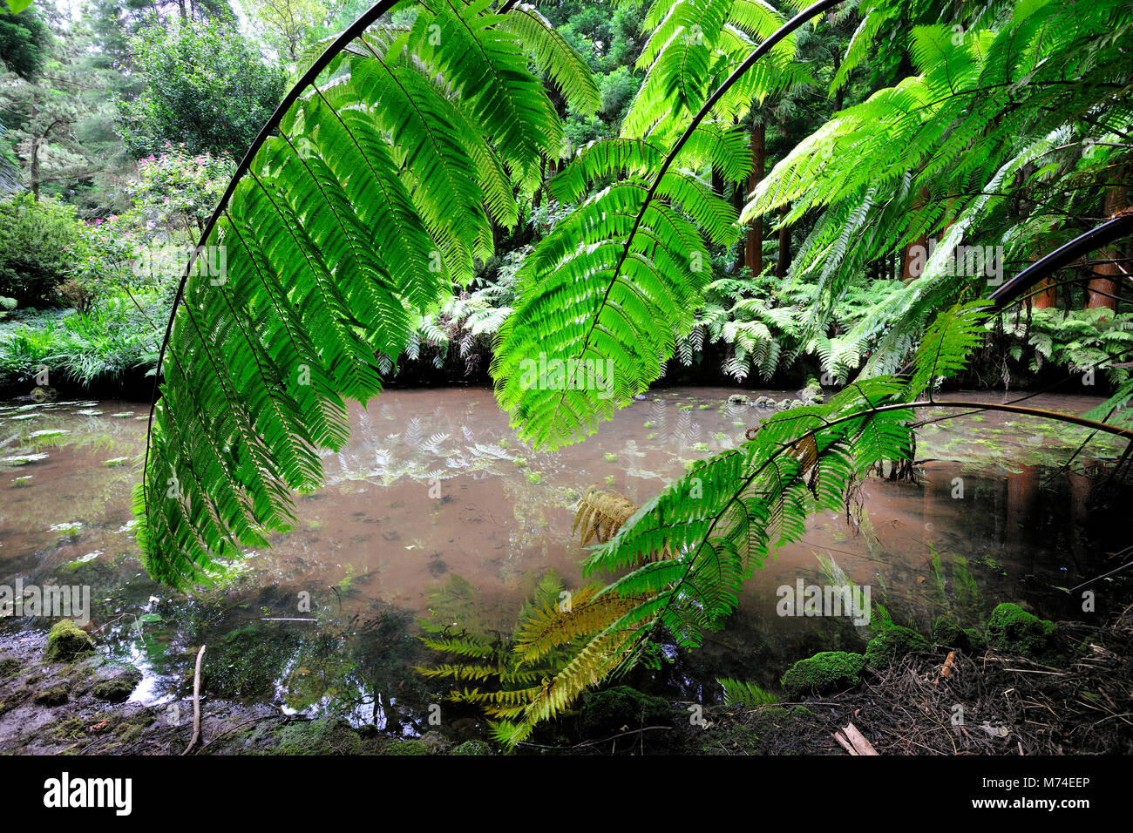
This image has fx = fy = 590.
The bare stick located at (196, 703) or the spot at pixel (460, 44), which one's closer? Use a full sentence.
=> Checking the spot at pixel (460, 44) against the bare stick located at (196, 703), the one with less depth is the spot at pixel (460, 44).
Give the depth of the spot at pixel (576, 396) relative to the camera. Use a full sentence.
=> From the lens, the spot at pixel (576, 396) is about 114.1 cm away.
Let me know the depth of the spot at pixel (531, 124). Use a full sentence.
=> From the viewpoint of this photo, the spot at pixel (531, 124) is 91.5 cm away.
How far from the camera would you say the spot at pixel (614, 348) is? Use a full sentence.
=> The spot at pixel (614, 348) lies at roughly 113.9 cm from the camera.
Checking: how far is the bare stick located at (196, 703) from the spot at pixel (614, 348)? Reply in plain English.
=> Straight-line distance, the bare stick located at (196, 703) to the spot at pixel (614, 348): 163.6 cm.
